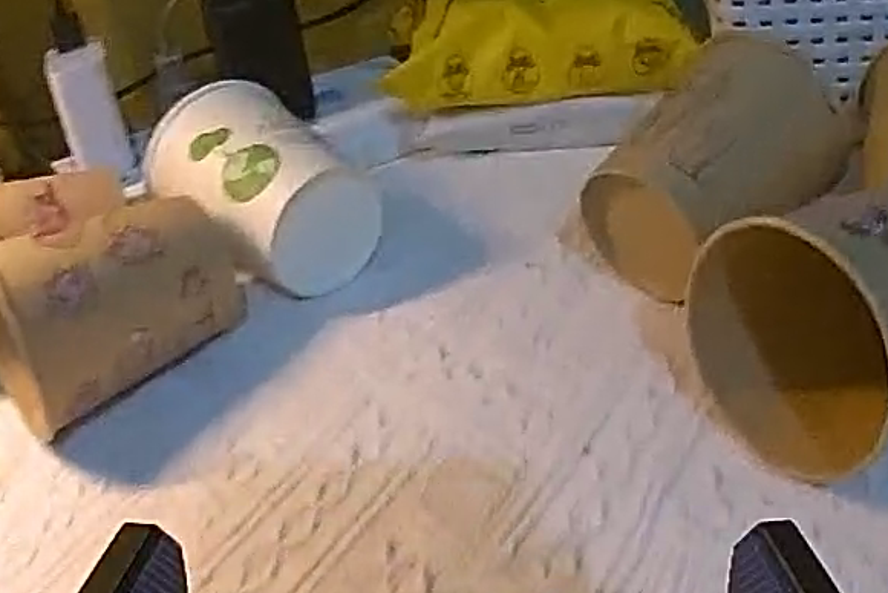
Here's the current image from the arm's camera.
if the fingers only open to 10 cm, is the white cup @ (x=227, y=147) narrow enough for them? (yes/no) yes
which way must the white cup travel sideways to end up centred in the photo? right
